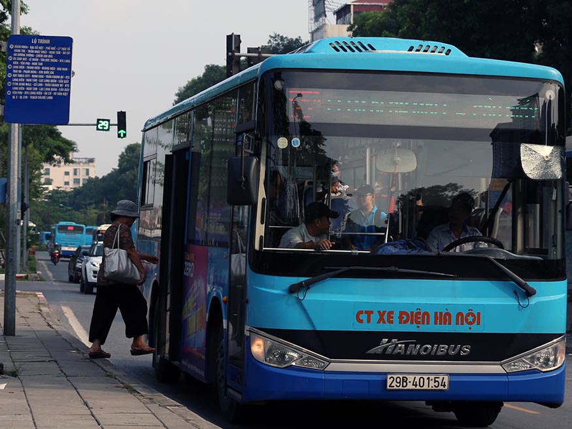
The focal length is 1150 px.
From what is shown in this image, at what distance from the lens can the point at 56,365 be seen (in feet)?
42.3

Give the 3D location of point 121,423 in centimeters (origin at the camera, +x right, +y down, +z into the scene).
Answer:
(-120, 153, 838)

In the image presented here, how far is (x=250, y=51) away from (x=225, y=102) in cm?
1929

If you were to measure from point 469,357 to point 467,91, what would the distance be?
196 cm

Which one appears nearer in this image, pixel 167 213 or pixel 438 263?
pixel 438 263

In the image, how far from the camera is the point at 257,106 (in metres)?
8.51

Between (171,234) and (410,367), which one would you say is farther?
(171,234)

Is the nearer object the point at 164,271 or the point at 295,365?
the point at 295,365

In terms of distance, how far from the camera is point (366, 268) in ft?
26.9

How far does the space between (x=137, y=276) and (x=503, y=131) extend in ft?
19.6

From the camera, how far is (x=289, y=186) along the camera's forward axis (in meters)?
8.31

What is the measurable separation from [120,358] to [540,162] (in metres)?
8.78

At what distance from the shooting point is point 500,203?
8.50 m

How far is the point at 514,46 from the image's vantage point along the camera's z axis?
32.6 meters

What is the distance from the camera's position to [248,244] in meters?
8.48

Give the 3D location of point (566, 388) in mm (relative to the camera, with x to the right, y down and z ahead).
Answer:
(3126, 1935, 12859)

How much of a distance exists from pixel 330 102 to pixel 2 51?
5.75m

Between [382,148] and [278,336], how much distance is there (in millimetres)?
1562

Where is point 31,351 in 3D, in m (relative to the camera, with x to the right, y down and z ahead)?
(-3.25, 1.74, 14.60)

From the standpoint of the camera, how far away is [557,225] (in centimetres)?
863

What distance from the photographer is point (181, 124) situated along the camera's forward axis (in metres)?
12.1
